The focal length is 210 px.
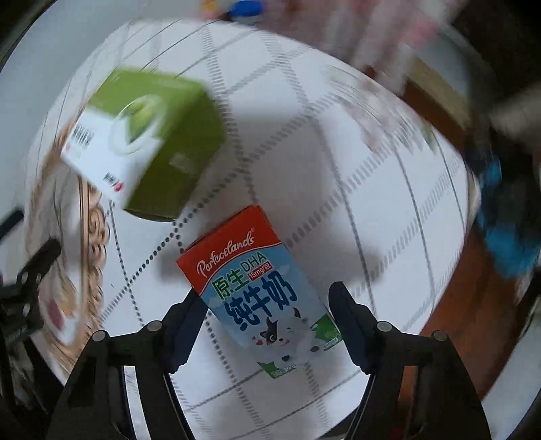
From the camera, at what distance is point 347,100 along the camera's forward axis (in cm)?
14.5

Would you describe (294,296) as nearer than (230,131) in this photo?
Yes

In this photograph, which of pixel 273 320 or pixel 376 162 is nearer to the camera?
pixel 273 320

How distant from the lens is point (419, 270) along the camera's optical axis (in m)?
0.140

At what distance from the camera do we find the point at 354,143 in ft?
0.474

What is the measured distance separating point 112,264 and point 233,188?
0.131 metres

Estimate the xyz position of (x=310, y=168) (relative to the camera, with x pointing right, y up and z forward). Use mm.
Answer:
(31, 45, 145)

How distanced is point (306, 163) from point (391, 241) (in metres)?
0.088

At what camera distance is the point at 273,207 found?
0.476ft

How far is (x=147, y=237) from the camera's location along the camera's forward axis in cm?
14.7

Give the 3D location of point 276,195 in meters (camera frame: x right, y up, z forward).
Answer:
(0.005, 0.024, 0.146)

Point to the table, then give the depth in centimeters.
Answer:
(337, 163), 14.4 centimeters

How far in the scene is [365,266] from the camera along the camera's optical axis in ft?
0.466

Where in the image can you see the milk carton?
(257, 287)

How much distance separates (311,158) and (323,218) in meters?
0.045

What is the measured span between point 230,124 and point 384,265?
0.163 m

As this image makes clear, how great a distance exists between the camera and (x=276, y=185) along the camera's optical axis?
0.146m

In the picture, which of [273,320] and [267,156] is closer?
[273,320]

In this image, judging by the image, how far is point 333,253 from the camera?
0.469 feet
